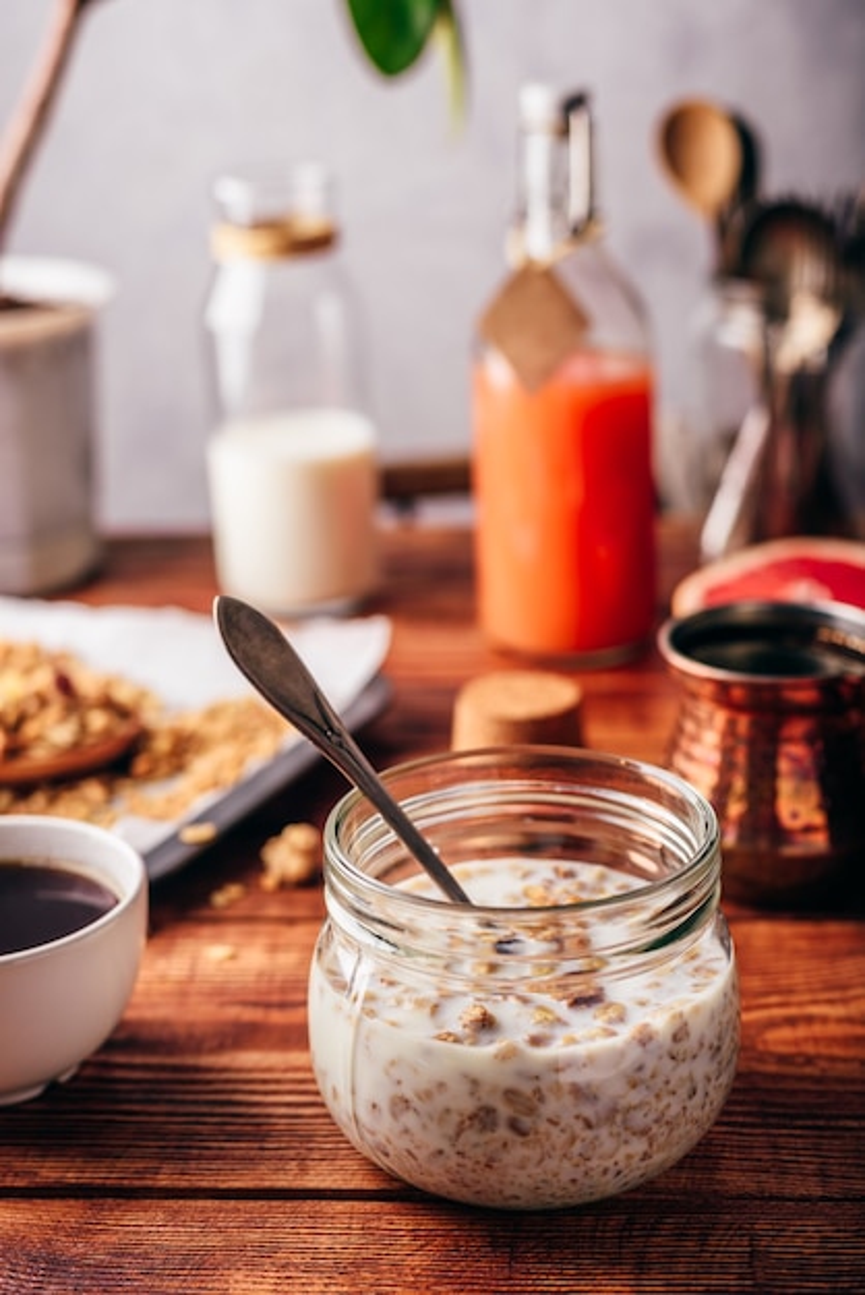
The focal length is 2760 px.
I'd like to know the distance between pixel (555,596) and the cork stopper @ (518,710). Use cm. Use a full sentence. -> Measured in 3D, the distance from pixel (555,596) to the cork stopper @ (518,710) is 15.3 centimeters.
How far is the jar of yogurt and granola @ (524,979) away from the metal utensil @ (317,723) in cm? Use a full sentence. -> Going straight from the jar of yogurt and granola @ (524,979) to the metal utensil @ (317,723) covers 8.3 centimeters.
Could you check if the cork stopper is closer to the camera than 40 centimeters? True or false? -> False
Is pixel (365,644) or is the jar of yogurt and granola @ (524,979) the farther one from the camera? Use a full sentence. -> Of pixel (365,644) and the jar of yogurt and granola @ (524,979), the one with the larger depth is pixel (365,644).
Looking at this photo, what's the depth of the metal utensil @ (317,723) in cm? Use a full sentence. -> The metal utensil @ (317,723) sits 64.9 centimeters from the camera.
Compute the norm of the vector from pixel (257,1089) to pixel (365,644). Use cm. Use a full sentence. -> In the real scene, pixel (257,1089) and pixel (365,644) are separated by 25.0 centimeters, point to point.
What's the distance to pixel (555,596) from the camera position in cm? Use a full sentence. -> From the lens, pixel (555,596) is about 93.0 centimeters away.
